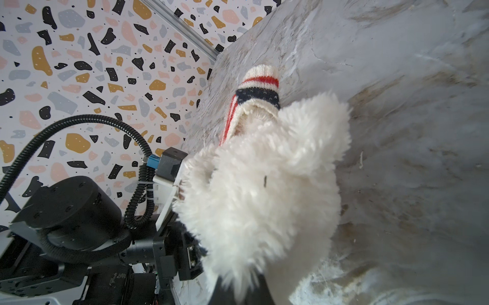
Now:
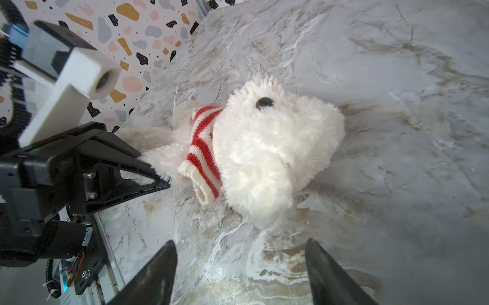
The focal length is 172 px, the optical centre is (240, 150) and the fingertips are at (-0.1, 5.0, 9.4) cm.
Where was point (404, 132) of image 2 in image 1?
[453, 95]
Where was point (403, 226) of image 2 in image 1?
out of view
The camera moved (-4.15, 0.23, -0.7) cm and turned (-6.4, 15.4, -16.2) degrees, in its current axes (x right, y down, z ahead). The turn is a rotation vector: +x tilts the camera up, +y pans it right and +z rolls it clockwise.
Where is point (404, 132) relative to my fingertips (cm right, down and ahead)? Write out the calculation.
In image 1: (453, 95)
Lens distortion: small
With the camera's turn undone = (453, 95) rotated by (6.4, -15.4, 16.2) degrees = (373, 133)
Shift in x = 373 - 404 = -31 px
Pixels from centre = 373 - 240 = 133 px
Depth = (focal length × move right - pixels from centre × move ahead) / shift = (172 × (-4.15) - 133 × (-0.7)) / (-31) = (-713.8 - (-93.1)) / (-31) = -620.7 / (-31) = 20.0 cm
Right of the camera ≈ 19.1 cm
Down from the camera ≈ -1.9 cm
From the fingertips = (right, down, depth) - fingertips = (19.1, -1.9, 20.0) - (-0.1, 5.0, 9.4) = (19.2, -6.9, 10.6) cm
Between the fingers? no
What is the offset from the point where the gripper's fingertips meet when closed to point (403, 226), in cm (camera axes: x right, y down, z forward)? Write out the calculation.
In image 1: out of view, so can't triangulate
Depth by eye ≈ 16.3 cm
Right of the camera ≈ 15.5 cm
Down from the camera ≈ 6.8 cm
From the fingertips = (right, down, depth) - fingertips = (15.5, 6.8, 16.3) - (-0.1, 5.0, 9.4) = (15.6, 1.8, 6.9) cm
Between the fingers? no
